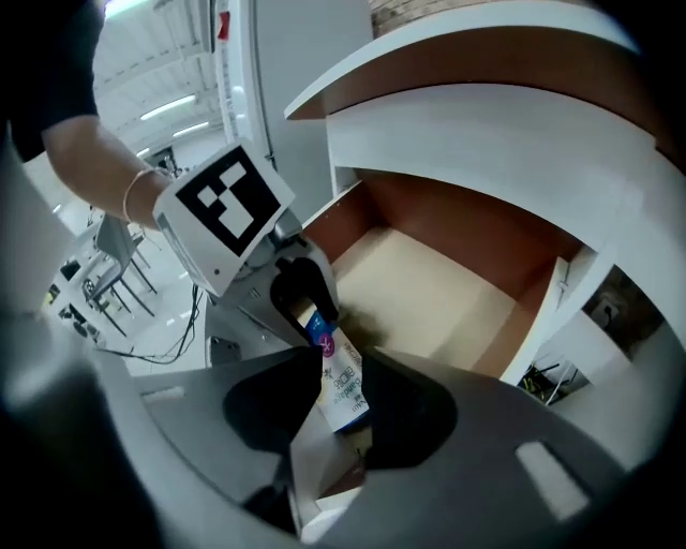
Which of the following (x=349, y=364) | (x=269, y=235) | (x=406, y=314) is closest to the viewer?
(x=269, y=235)

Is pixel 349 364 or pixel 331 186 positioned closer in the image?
pixel 349 364

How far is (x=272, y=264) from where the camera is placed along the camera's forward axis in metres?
0.145

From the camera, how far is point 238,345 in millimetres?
147

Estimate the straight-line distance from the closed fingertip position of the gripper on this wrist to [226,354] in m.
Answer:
0.111

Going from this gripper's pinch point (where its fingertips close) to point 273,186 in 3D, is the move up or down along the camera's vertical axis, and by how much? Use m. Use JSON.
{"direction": "up", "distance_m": 0.114}

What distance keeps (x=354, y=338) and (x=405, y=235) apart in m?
0.199

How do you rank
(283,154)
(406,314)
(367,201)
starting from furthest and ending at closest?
(283,154)
(367,201)
(406,314)

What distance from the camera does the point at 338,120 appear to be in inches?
6.92

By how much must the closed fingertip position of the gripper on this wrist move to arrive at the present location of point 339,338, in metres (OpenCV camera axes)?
(0.001, 0.035, 0.088)

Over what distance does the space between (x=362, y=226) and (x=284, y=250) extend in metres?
0.199

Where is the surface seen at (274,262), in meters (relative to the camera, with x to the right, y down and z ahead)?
(-0.065, -0.006, 0.146)

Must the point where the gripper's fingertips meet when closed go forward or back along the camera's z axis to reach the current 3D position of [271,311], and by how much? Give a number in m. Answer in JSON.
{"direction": "forward", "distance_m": 0.034}

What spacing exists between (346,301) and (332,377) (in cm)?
12.0

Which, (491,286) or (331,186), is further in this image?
(331,186)

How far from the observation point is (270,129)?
1.317ft

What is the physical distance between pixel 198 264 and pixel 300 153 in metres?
0.596

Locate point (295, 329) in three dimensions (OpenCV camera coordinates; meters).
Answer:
(-0.049, 0.063, 0.156)

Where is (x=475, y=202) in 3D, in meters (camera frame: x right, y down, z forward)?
(0.131, -0.066, 0.128)

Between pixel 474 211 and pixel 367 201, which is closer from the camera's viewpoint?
pixel 474 211

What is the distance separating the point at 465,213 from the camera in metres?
0.148

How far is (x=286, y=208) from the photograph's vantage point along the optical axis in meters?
0.126

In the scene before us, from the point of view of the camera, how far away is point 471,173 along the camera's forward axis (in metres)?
0.091

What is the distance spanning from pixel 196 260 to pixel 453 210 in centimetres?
23.4

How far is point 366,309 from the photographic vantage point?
24.4 cm

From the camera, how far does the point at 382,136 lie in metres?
0.140

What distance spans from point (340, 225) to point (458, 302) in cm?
22.4
